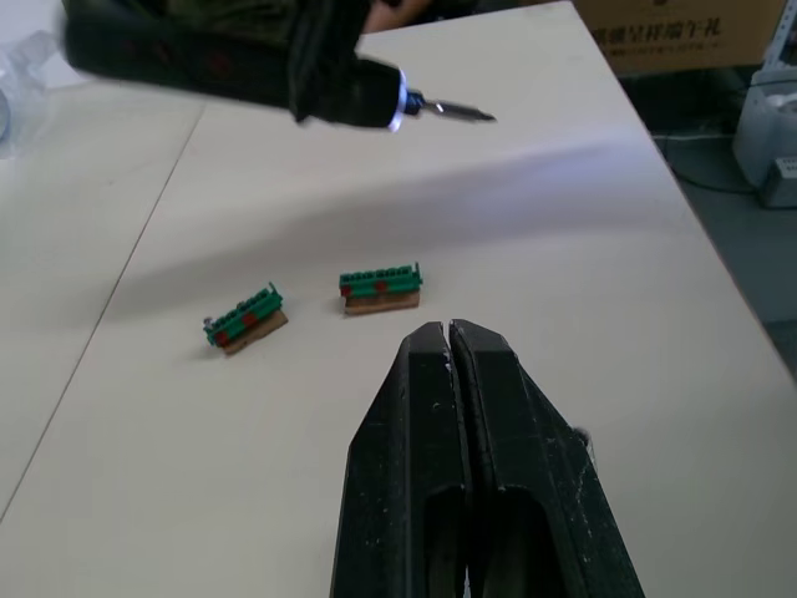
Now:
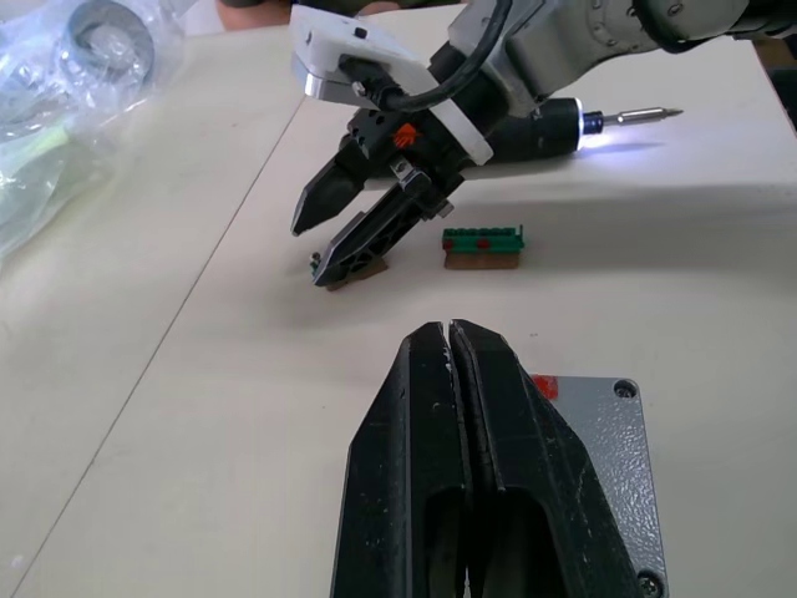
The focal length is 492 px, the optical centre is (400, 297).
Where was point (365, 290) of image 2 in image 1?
[267, 348]
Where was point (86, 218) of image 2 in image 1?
out of view
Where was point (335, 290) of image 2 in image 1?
[234, 354]
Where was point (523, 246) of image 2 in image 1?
[421, 282]
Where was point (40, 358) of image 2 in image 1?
out of view
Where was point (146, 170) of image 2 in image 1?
[12, 240]
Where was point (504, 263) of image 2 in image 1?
[405, 302]
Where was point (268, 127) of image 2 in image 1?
[149, 182]
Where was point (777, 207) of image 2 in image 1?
[644, 218]
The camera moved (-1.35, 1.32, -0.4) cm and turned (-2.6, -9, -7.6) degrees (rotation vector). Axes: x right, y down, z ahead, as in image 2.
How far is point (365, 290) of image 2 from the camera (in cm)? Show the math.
Same point in image 1: (267, 348)
Lens distortion: small
Without the rotation = (267, 348) rotated by (2.6, 9, 7.6) degrees = (343, 312)
Disparity in x = 343 - 365 = -22 px
Pixels from centre = 343 - 400 = -57 px
Depth = (focal length * move right - pixels from centre * move ahead) / disparity = (492 * (-1.35) - (-57) * (-0.4)) / (-22) = (-664.2 - 22.8) / (-22) = -687 / (-22) = 31.2 cm
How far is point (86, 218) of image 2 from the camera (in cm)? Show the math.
Same point in image 1: out of view, so can't triangulate
Estimated depth: about 43.1 cm
